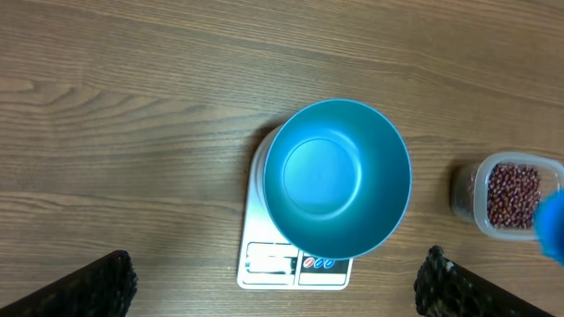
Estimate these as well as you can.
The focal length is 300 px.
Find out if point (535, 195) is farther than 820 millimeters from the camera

No.

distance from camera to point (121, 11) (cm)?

It's 35.5 centimeters away.

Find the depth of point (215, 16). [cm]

38.4 centimeters.

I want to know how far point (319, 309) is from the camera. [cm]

Estimated at 41.4 centimeters.

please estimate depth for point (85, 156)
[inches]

Somewhere near 13.4 inches.

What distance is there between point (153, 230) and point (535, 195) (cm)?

About 55.6 centimeters, straight-line.

